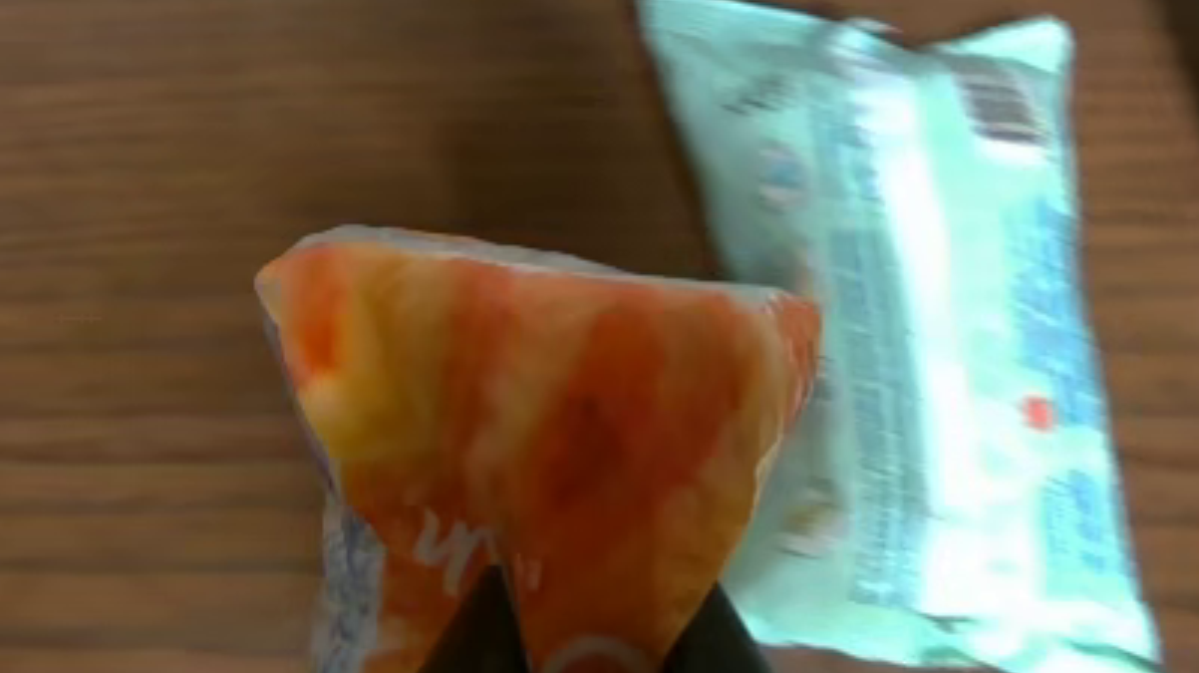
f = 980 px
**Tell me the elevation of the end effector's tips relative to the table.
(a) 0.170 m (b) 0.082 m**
(b)

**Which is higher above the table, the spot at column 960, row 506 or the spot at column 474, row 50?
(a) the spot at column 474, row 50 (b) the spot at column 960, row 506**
(b)

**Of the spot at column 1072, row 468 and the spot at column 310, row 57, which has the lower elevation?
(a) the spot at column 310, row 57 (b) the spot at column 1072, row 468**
(a)

